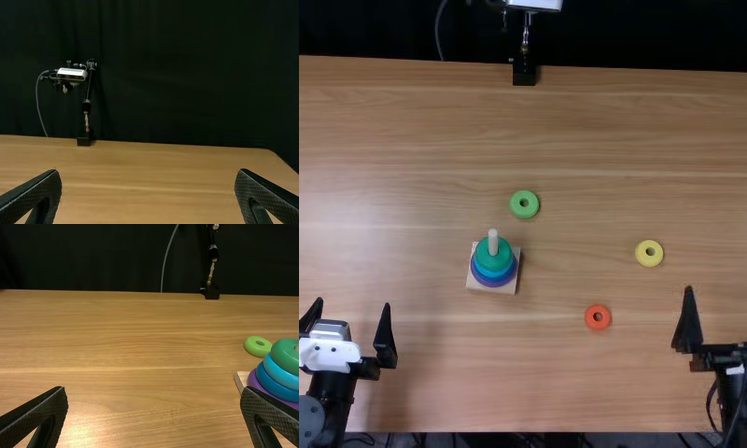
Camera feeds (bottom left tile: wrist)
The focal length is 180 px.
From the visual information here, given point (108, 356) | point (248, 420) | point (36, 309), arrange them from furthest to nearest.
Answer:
1. point (36, 309)
2. point (108, 356)
3. point (248, 420)

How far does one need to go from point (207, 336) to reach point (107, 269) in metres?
0.42

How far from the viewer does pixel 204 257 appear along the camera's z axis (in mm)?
637

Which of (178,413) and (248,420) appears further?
(178,413)

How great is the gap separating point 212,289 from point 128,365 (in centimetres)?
40.4

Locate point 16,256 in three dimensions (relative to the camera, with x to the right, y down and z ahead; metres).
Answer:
(-0.430, -0.254, 0.579)

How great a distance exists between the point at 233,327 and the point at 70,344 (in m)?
0.38

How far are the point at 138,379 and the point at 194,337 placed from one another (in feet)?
0.57

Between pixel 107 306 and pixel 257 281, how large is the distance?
23.69 inches

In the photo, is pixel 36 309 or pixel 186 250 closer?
pixel 36 309

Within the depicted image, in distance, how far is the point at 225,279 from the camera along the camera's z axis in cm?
71.1

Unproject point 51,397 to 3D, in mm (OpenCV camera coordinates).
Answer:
(-39, 25, 72)

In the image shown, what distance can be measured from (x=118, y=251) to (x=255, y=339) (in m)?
0.49

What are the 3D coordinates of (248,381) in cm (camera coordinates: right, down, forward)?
(14.5, 6.9, 27.0)

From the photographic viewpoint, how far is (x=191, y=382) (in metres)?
0.30

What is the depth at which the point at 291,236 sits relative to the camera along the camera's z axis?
0.64 m

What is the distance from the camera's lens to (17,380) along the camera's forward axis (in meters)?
0.28

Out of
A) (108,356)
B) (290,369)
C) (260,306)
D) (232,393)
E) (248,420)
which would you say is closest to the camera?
(248,420)

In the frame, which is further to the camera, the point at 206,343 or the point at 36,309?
the point at 36,309

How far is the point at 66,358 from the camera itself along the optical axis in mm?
326

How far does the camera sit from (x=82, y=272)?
0.62m

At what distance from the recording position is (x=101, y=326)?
0.42 metres

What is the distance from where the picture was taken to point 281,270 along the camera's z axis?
2.309 ft
